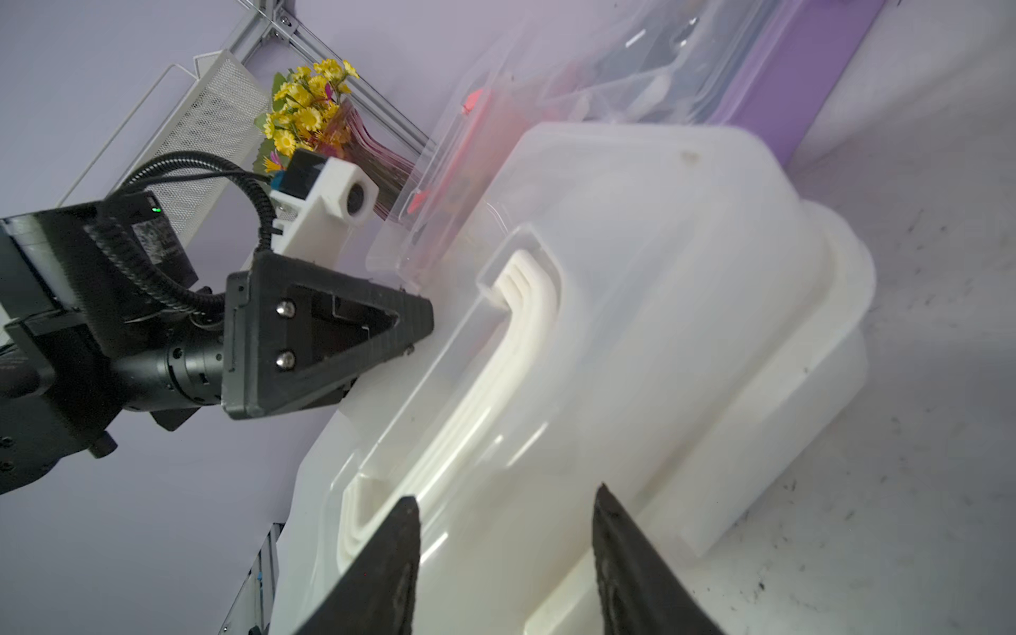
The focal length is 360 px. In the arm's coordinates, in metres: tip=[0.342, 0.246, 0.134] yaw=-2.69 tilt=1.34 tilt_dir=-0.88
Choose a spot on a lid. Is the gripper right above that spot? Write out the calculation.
Lid: at (632, 275)
Spot straight below the gripper: (587, 543)
Offset right in the image ≈ 0.053 m
Offset up in the image ≈ 0.043 m
Image right, in the arm's axes = (cos(yaw), sin(yaw)) = (cos(-2.69), sin(-2.69)) = (-0.900, -0.436)
Image up, in the arm's axes = (-sin(yaw), cos(yaw)) = (0.436, -0.900)
Move = offset right × image right + offset up × image up = 0.053 × (-0.900, -0.436) + 0.043 × (0.436, -0.900) = (-0.029, -0.062) m
Target = tip + move = (0.342, 0.246) + (-0.029, -0.062) = (0.313, 0.184) m
Length of the move = √((-0.029)² + (-0.062)²) = 0.068 m
Lined up (within 0.02 m)? 0.068 ≥ 0.02, so no
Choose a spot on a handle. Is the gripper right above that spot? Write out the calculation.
Handle: at (489, 390)
Spot straight below the gripper: (587, 543)
Offset right in the image ≈ 0.006 m (as if seen from straight overhead; perspective puts the point's pixel left of the landing spot)
Offset up in the image ≈ 0.027 m
Image right, in the arm's axes = (cos(yaw), sin(yaw)) = (cos(-2.69), sin(-2.69)) = (-0.900, -0.436)
Image up, in the arm's axes = (-sin(yaw), cos(yaw)) = (0.436, -0.900)
Move = offset right × image right + offset up × image up = 0.006 × (-0.900, -0.436) + 0.027 × (0.436, -0.900) = (0.006, -0.027) m
Target = tip + move = (0.342, 0.246) + (0.006, -0.027) = (0.348, 0.219) m
Length of the move = √(0.006² + (-0.027)²) = 0.028 m
Lined up (within 0.02 m)? 0.028 ≥ 0.02, so no
